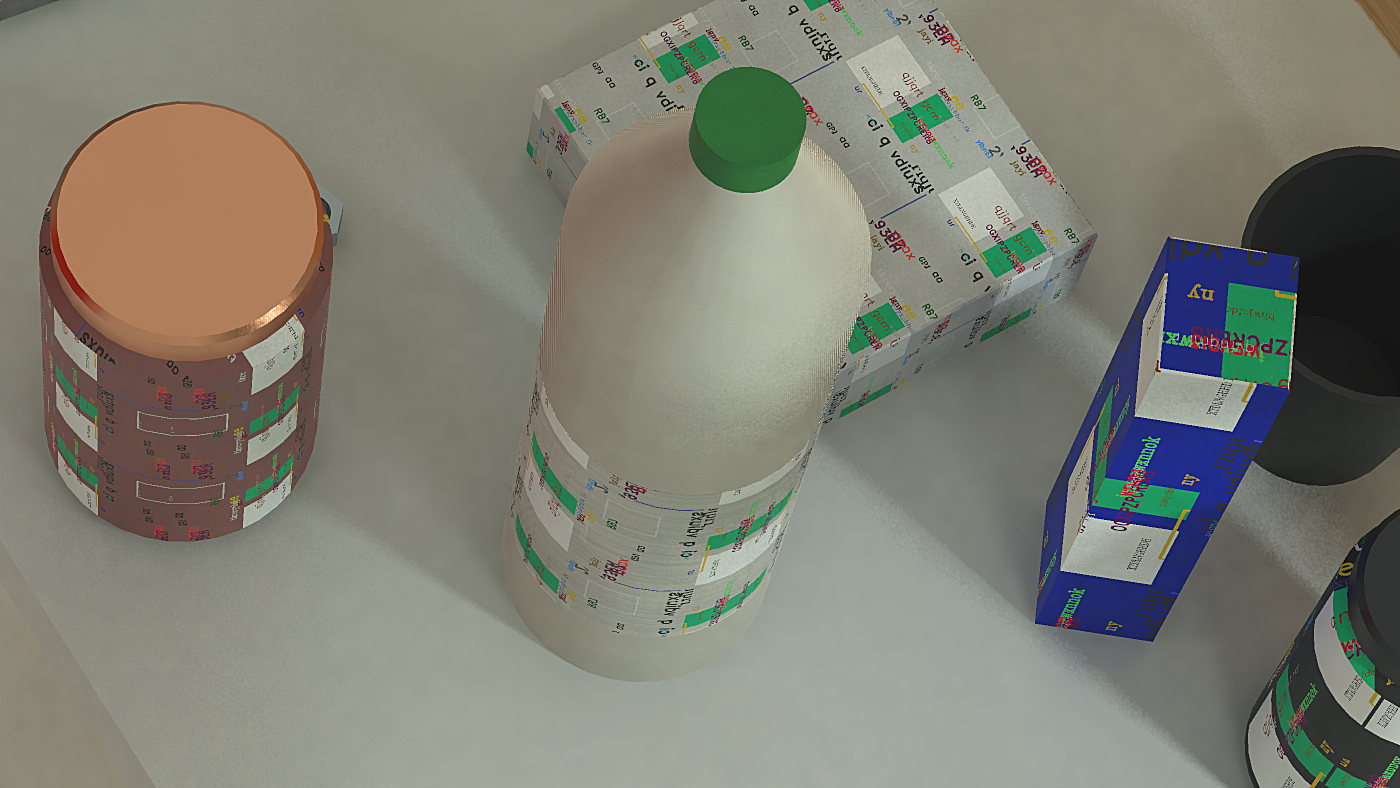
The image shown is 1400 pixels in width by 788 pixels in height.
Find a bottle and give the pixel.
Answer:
[681, 380]

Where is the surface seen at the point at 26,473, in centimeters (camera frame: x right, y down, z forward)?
(-21.8, 2.6, 153.9)

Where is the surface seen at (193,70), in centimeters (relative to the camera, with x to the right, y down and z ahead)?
(-17.1, -10.9, 160.6)

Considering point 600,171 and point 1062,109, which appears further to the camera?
point 1062,109

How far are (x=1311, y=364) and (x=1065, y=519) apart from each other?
0.430 feet

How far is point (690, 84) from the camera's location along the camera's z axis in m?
1.57

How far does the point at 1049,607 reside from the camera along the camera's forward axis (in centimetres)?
154.3

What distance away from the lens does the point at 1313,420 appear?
1526 millimetres

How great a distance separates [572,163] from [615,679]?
0.17 m

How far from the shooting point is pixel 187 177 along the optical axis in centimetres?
142.1

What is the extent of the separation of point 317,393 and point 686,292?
0.764 ft

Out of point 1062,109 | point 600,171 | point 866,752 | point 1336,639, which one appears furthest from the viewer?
point 1062,109

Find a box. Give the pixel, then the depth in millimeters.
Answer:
[1167,437], 1415 millimeters

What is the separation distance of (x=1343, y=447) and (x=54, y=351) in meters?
0.42

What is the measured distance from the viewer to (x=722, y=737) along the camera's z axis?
1.53 meters

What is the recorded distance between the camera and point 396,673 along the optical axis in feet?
5.00

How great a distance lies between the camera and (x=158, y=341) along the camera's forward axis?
4.593 ft

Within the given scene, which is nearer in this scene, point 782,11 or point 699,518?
point 699,518

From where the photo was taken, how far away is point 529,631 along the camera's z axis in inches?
60.49
